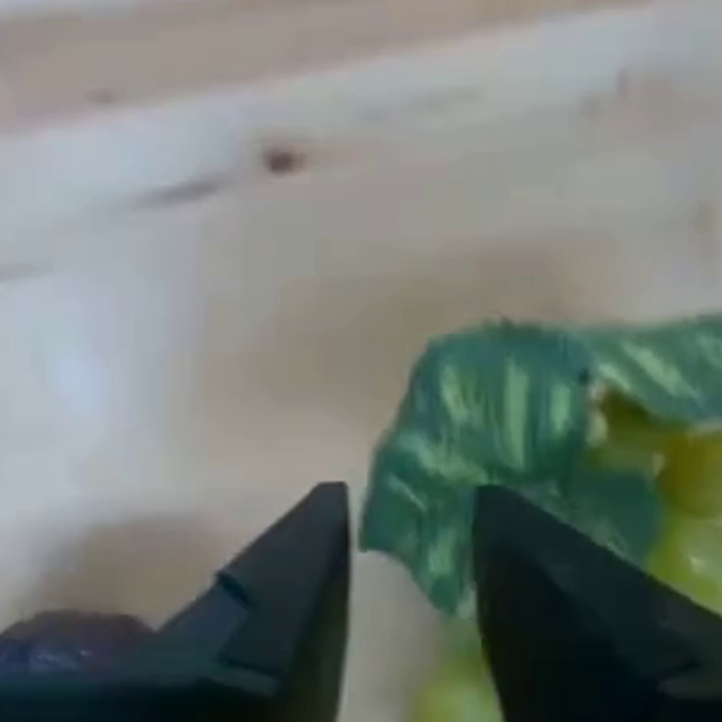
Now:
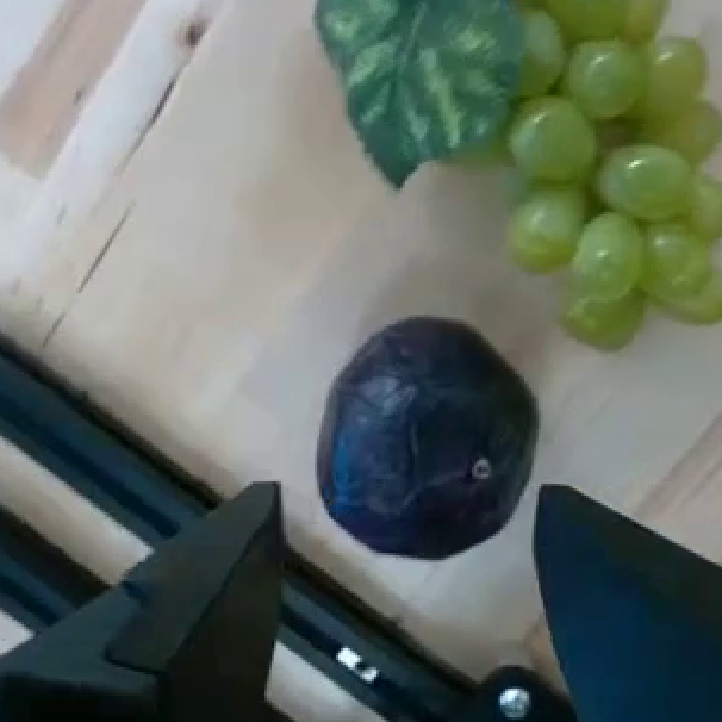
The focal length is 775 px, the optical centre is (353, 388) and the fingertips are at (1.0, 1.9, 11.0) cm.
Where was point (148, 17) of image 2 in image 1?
[244, 103]
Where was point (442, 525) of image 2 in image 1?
out of view
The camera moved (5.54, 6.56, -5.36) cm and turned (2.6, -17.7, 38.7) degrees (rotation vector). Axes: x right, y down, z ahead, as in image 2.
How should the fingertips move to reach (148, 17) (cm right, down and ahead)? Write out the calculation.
Match in image 1: (244, 103)
Lens distortion: small
Without the rotation = (244, 103) rotated by (-2.6, 17.7, -38.7) degrees = (330, 196)
Disparity in x = 330 - 148 = 182 px
Pixels from centre = 330 - 353 = -23 px
Depth = (focal length * move right - pixels from centre * move ahead) / disparity = (775 * 5.54 - (-23) * (-5.36)) / 182 = (4293.5 - 123.28) / 182 = 4170.22 / 182 = 22.9 cm
Right of the camera = (x - centre x) * depth / focal length = (148 - 353) * 22.9 / 775 = -6.1 cm
Down from the camera = (y - centre y) * depth / focal length = (17 - 388) * 22.9 / 775 = -11.0 cm
From the fingertips = (right, down, depth) - fingertips = (-6.1, -11.0, 22.9) - (1.0, 1.9, 11.0) = (-7.1, -12.9, 11.9) cm
Between the fingers? no
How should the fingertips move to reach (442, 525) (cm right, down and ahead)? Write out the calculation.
Match in image 1: out of view, so can't triangulate
Depth ≈ 19.4 cm
Right of the camera = (x - centre x) * depth / focal length = (442 - 353) * 19.4 / 775 = 2.2 cm
Down from the camera = (y - centre y) * depth / focal length = (525 - 388) * 19.4 / 775 = 3.4 cm
From the fingertips = (right, down, depth) - fingertips = (2.2, 3.4, 19.4) - (1.0, 1.9, 11.0) = (1.2, 1.5, 8.4) cm
Between the fingers? no
